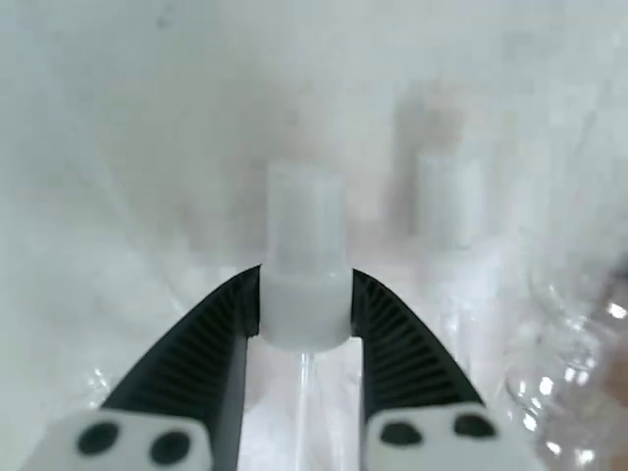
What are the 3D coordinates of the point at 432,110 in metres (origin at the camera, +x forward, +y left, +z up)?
(0.116, -0.029, 0.033)

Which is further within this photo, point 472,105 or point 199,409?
point 472,105

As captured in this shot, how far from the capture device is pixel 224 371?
3.75 inches

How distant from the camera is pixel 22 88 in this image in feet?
0.333

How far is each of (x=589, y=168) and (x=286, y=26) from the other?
0.315ft

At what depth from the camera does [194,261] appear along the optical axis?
0.416 ft

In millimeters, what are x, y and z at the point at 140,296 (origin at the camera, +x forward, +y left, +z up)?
(128, 52, -18)

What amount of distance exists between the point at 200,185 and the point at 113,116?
0.026m

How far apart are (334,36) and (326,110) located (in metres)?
0.017

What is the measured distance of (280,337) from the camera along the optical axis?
0.122 m

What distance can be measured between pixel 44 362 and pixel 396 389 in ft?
0.347

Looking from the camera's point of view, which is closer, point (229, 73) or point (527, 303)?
point (229, 73)

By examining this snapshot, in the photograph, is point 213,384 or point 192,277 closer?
point 213,384

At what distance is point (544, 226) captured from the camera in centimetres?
13.7

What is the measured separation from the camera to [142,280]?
0.126 metres

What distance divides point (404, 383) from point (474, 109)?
0.073 metres

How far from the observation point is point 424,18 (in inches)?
4.18

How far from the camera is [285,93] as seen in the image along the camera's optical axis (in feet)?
0.357

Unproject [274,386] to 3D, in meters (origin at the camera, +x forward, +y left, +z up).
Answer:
(0.149, 0.016, -0.051)

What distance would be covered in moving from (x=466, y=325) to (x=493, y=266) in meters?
0.022

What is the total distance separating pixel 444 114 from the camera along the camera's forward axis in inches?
4.60
